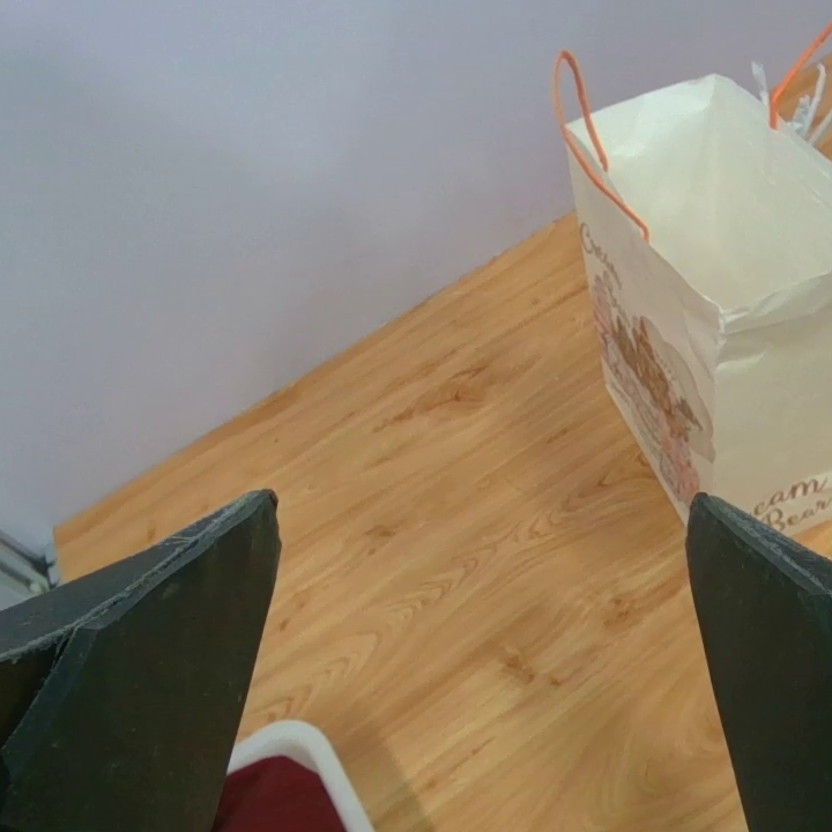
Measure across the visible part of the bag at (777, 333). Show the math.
Real size ≈ 31.9 cm
Opposite edges: (734, 83), (811, 525)
Size in pixels = √((811 − 734)² + (525 − 83)²) = 449 px
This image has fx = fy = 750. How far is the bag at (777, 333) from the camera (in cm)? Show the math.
Depth = focal length × real size / size in pixels = 750 × 31.9 / 449 = 53.3 cm
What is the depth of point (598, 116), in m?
0.511
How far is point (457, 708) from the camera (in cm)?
56.3
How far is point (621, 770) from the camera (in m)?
0.510
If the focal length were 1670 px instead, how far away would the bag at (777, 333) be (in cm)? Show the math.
Depth = focal length × real size / size in pixels = 1670 × 31.9 / 449 = 118.6 cm
